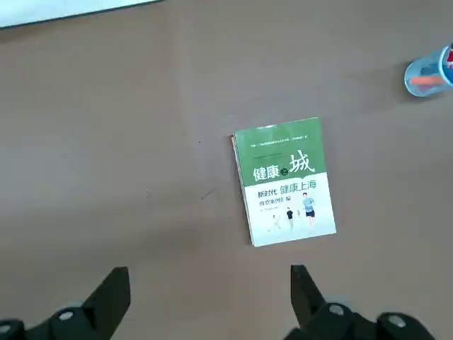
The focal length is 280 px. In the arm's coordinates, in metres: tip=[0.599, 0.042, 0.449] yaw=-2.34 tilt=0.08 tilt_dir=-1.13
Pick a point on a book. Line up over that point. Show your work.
Book: pixel (280, 161)
Going straight down, the gripper lands at: (218, 188)
Offset right in the picture ≈ 0.126 m
Offset up in the picture ≈ 0.058 m
Picture right, in the arm's axes = (cos(yaw), sin(yaw)) = (cos(-2.34), sin(-2.34)) = (-0.696, -0.718)
Picture up, in the arm's axes = (-sin(yaw), cos(yaw)) = (0.718, -0.696)
Move = offset right · picture right + offset up · picture up = 0.126 · (-0.696, -0.718) + 0.058 · (0.718, -0.696) = (-0.046, -0.131) m
Goal = tip + move = (0.599, 0.042) + (-0.046, -0.131) = (0.553, -0.089) m
Length of the move = √((-0.046)² + (-0.131)²) = 0.139 m
Lined up already (within 0.02 m)? 0.139 ≥ 0.02, so no
